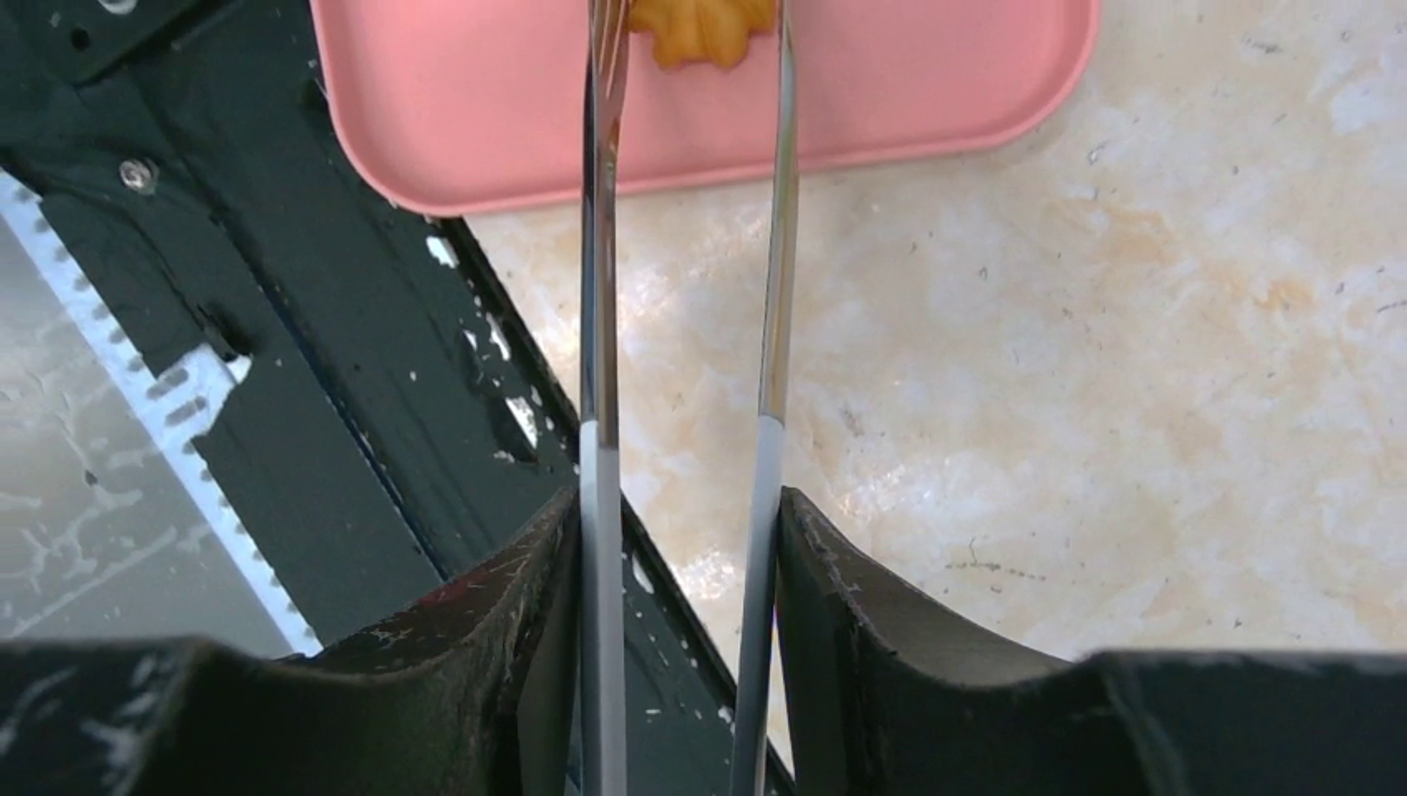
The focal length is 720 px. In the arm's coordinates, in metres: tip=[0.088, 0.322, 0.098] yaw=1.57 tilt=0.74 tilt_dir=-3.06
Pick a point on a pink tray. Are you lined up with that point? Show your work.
Pink tray: pixel (498, 100)
Going straight down, the gripper lands at: (709, 432)
Gap right in the image ≈ -0.065 m
Gap up in the image ≈ 0.103 m
Image right, in the arm's axes = (cos(yaw), sin(yaw)) = (cos(1.57), sin(1.57)) = (0.001, 1.000)
Image up, in the arm's axes = (-sin(yaw), cos(yaw)) = (-1.000, 0.001)
Move = gap right × image right + gap up × image up = -0.065 × (0.001, 1.000) + 0.103 × (-1.000, 0.001) = (-0.103, -0.065) m
Goal = tip + move = (0.088, 0.322) + (-0.103, -0.065) = (-0.015, 0.257) m
Length of the move = √((-0.103)² + (-0.065)²) = 0.122 m
Lined up (within 0.02 m)? 0.122 ≥ 0.02, so no
